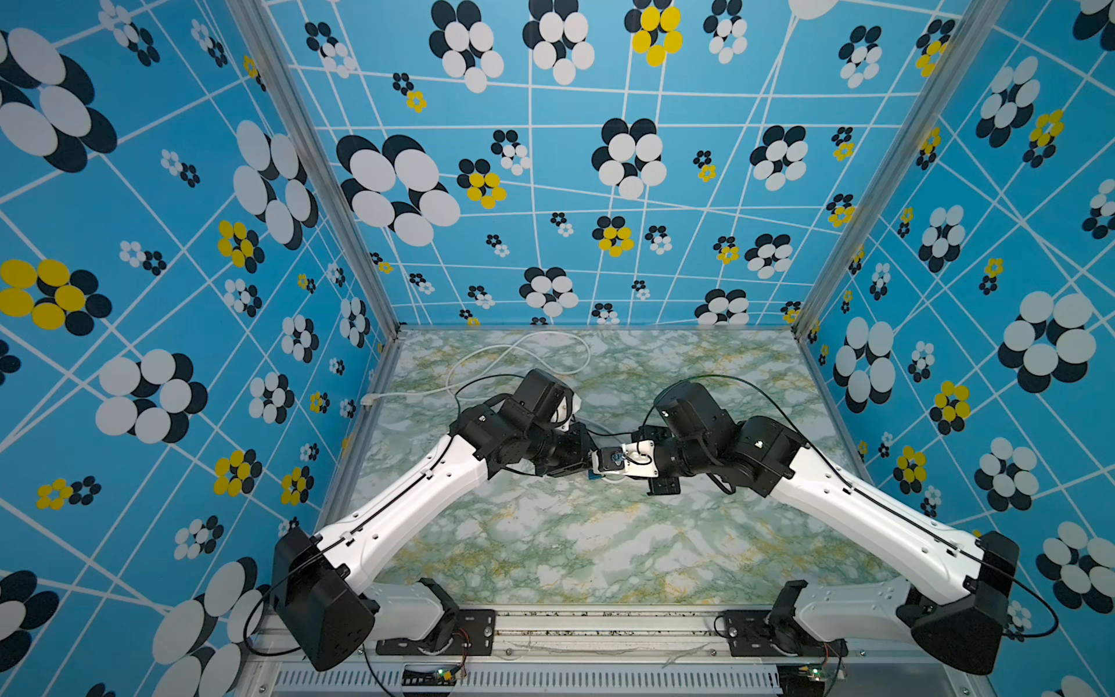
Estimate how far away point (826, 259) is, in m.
1.09
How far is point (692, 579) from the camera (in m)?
0.81
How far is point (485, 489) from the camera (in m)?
0.93
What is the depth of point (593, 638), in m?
0.76
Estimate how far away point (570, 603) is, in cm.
78.7
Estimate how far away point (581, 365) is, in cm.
114.3
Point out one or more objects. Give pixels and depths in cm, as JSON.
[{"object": "white power strip cord", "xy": [367, 400], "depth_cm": 108.5}]
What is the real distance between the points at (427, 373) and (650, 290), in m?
0.64
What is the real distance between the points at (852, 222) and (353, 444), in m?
1.30
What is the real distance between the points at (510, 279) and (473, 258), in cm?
11.0
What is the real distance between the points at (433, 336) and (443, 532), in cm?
56.2
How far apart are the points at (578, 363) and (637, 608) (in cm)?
58.9
